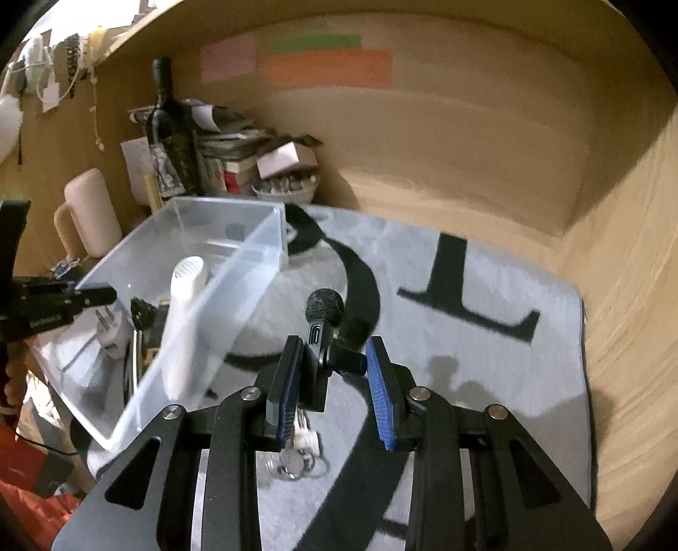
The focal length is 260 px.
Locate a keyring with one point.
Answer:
[296, 463]

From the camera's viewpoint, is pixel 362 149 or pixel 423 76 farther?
pixel 362 149

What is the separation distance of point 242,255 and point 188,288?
62mm

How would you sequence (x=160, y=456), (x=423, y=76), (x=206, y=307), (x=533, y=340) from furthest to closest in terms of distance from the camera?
(x=423, y=76)
(x=533, y=340)
(x=206, y=307)
(x=160, y=456)

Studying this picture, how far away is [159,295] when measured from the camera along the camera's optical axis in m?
0.24

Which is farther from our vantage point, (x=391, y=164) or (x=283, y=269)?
(x=391, y=164)

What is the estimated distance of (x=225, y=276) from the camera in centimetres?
16.8

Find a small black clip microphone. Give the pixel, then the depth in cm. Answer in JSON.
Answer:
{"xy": [323, 307], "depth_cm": 12.7}

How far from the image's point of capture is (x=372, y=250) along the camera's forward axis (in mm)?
296

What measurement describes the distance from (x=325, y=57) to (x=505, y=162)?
283 millimetres

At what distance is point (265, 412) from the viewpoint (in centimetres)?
7.2

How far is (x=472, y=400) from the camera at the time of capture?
16.3 cm

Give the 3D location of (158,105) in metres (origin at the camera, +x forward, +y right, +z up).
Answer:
(0.224, -0.223, 0.227)

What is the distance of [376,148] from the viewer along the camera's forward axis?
33.3 cm

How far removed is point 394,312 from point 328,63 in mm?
339

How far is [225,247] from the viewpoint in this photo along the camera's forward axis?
0.924 ft

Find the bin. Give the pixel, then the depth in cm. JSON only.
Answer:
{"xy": [255, 241], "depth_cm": 20.2}

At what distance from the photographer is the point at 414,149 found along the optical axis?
0.31m

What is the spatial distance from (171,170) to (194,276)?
0.18 metres

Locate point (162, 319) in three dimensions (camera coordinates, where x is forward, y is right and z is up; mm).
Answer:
(200, -153, -34)
